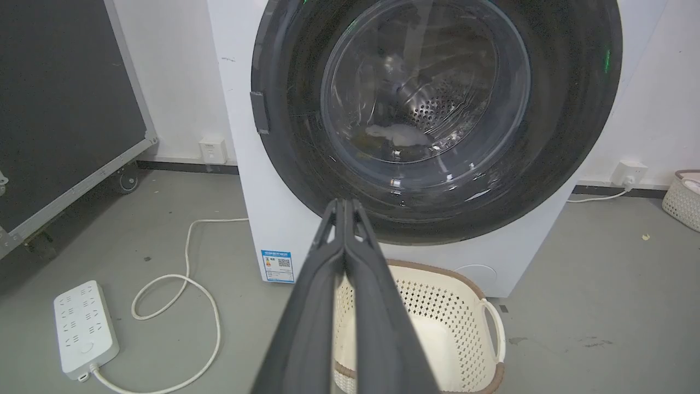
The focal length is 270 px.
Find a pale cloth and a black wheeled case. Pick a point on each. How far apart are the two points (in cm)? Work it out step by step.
Pale cloth: at (396, 133), depth ≈ 46.9 cm
Black wheeled case: at (60, 109), depth ≈ 70.0 cm
Offset across the image ≈ 88.7 cm
Depth offset = 70.0 - 46.9 = 23.1 cm
Straight-line distance = √(offset across the image² + depth offset²) = √(88.7² + 23.1²) = 91.7 cm
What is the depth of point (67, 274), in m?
0.719
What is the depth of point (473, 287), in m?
0.534
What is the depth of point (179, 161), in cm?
117.2
